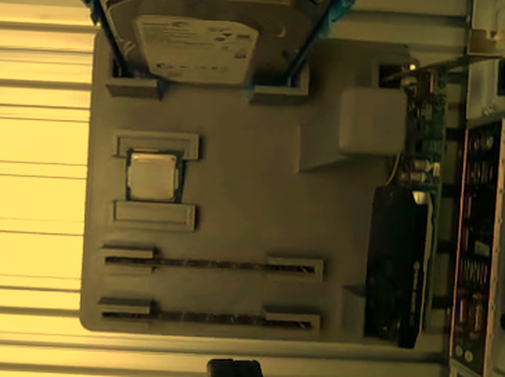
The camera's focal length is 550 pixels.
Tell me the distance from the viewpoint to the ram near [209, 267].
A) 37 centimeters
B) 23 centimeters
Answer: A) 37 centimeters
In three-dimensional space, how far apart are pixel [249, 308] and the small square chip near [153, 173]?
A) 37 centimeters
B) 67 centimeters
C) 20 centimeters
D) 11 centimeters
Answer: D) 11 centimeters
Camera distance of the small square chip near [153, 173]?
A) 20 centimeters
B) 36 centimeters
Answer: B) 36 centimeters
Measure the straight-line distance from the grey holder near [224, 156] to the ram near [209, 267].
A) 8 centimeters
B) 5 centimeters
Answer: A) 8 centimeters
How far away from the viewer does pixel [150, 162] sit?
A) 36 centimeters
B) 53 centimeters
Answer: A) 36 centimeters
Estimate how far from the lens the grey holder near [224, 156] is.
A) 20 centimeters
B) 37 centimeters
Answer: B) 37 centimeters
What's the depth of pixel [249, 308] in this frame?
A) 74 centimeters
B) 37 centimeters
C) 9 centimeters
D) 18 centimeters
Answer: B) 37 centimeters
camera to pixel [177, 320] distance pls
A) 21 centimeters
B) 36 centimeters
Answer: B) 36 centimeters
